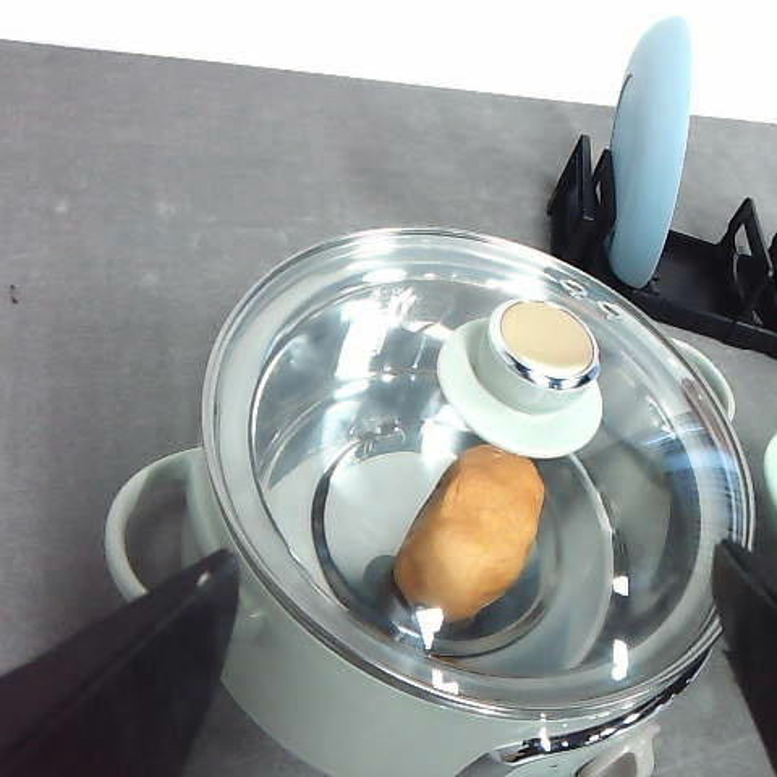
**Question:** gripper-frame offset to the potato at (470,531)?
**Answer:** 0.5 centimeters left, then 10.2 centimeters down, then 17.7 centimeters forward

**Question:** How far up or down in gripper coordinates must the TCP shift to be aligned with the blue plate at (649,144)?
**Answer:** 5.1 centimeters up

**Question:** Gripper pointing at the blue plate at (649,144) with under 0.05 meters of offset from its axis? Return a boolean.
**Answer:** false

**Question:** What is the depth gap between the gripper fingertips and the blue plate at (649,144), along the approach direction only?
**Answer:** 42.5 centimeters

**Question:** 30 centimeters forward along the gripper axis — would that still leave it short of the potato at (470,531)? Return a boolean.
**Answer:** false

